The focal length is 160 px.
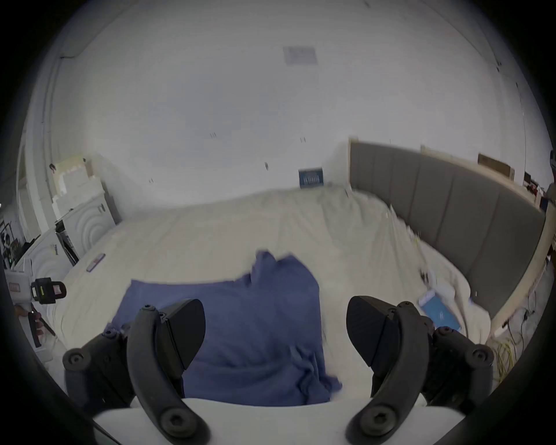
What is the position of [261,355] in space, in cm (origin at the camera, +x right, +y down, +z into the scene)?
(-3.4, 27.1, 26.4)

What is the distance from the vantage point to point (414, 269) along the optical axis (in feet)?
1.197

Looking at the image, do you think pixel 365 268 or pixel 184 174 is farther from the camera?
pixel 184 174

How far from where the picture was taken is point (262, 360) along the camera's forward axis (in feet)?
0.838

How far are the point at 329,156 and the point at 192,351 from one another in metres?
1.251

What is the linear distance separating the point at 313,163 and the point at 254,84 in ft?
2.318

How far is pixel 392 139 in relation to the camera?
40.56 inches

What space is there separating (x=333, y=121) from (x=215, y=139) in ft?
2.741

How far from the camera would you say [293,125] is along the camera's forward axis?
39.14 inches

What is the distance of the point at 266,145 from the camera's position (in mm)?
1052

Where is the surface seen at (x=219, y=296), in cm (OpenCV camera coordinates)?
(-16.1, 20.1, 40.6)

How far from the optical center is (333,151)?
1.089 metres

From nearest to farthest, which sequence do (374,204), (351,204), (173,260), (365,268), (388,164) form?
(365,268) → (173,260) → (388,164) → (374,204) → (351,204)

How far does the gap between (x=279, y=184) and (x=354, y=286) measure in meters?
0.943

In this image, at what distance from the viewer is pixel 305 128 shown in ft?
3.307

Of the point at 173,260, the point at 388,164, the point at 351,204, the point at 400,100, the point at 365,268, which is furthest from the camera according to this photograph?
the point at 400,100

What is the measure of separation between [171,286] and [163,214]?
0.861m

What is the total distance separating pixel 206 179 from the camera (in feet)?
3.716

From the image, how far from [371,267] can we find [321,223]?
283mm

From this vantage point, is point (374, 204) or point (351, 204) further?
point (351, 204)

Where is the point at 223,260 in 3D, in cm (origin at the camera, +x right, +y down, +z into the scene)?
(-18.7, 12.9, 53.7)

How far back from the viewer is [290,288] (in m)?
0.409
